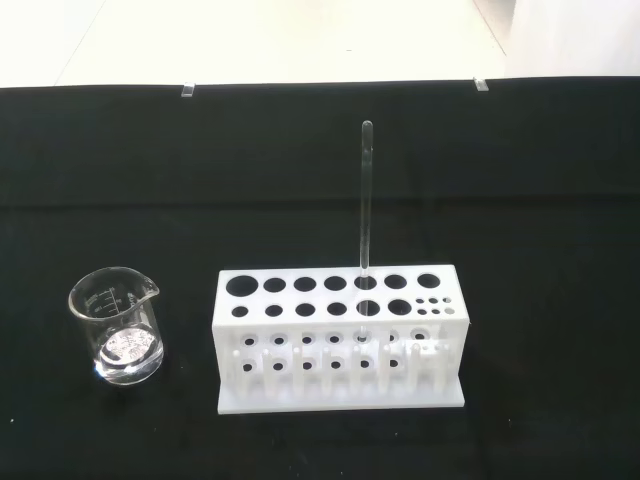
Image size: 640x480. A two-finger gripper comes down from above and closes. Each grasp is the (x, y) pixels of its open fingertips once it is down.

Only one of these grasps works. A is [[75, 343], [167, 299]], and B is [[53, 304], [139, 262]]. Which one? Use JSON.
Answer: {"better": "A", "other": "slips"}

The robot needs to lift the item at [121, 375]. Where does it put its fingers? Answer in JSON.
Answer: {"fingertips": [[69, 330], [167, 297]]}

